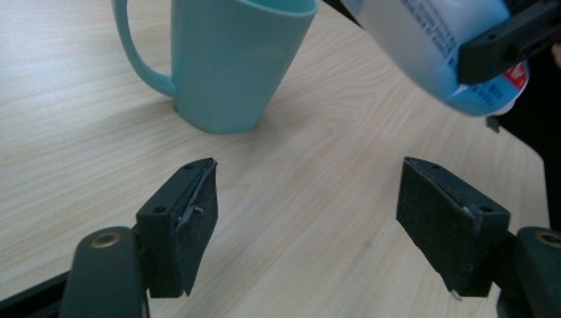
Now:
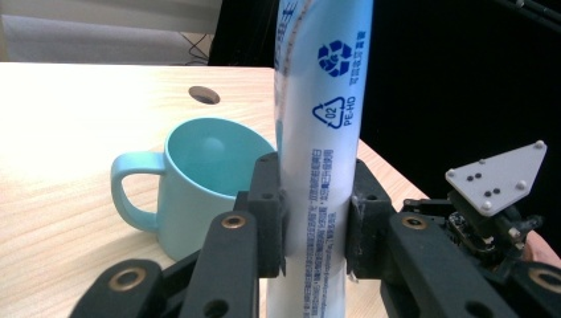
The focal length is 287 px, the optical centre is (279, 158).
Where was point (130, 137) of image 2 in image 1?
hidden
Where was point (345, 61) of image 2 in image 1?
moved
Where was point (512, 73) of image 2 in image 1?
out of view
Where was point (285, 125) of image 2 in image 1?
moved
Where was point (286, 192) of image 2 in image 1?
moved
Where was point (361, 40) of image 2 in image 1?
moved
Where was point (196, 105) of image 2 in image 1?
out of view
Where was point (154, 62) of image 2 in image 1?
out of view
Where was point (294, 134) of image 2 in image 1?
moved
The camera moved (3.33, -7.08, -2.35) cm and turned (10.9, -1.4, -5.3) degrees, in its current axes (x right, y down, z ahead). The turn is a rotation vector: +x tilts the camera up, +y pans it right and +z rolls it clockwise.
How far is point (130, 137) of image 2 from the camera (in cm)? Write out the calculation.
Same point in image 1: hidden, so can't triangulate
Depth by eye ≈ 31.9 cm
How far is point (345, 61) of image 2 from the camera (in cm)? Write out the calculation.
Same point in image 1: it moved, so can't triangulate
Depth by eye ≈ 6.8 cm
